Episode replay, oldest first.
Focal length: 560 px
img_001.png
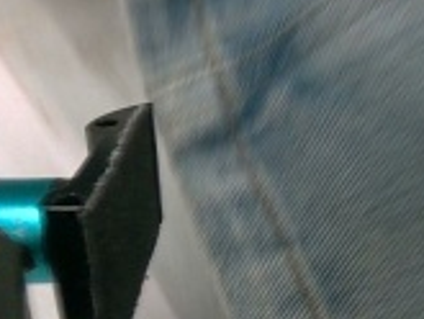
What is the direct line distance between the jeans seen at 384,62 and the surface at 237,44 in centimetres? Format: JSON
{"estimate_cm": 3.7}
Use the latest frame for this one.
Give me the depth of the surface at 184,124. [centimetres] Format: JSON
{"estimate_cm": 13.7}
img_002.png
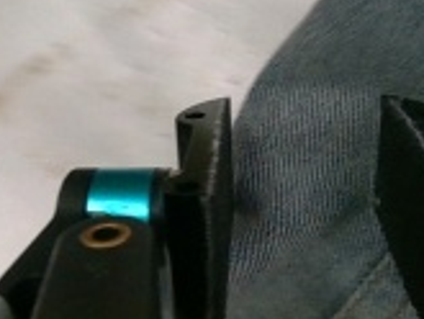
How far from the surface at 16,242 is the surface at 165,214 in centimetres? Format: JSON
{"estimate_cm": 7.8}
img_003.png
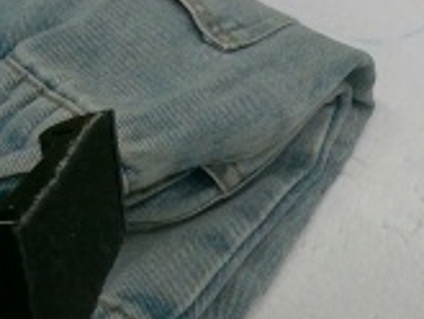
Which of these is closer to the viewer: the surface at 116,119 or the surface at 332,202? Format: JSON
{"estimate": "surface at 116,119"}
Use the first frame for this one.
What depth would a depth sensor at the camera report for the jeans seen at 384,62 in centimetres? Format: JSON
{"estimate_cm": 13.7}
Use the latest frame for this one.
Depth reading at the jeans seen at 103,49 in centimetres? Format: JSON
{"estimate_cm": 19.0}
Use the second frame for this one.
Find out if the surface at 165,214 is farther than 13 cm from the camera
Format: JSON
{"estimate": false}
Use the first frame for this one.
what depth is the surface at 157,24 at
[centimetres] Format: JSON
{"estimate_cm": 14.8}
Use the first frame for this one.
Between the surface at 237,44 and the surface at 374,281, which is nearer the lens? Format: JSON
{"estimate": "surface at 374,281"}
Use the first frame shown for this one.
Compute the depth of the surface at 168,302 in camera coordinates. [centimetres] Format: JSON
{"estimate_cm": 13.1}
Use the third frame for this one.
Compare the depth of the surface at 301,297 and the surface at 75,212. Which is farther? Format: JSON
{"estimate": "surface at 301,297"}
